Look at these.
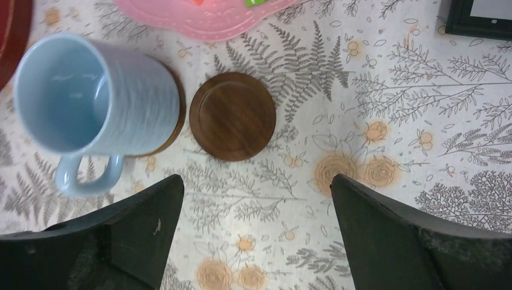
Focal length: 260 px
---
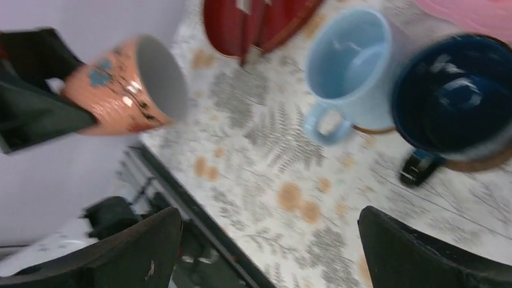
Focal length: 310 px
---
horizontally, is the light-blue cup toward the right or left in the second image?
Right

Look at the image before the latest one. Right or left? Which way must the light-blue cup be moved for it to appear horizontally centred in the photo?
Right

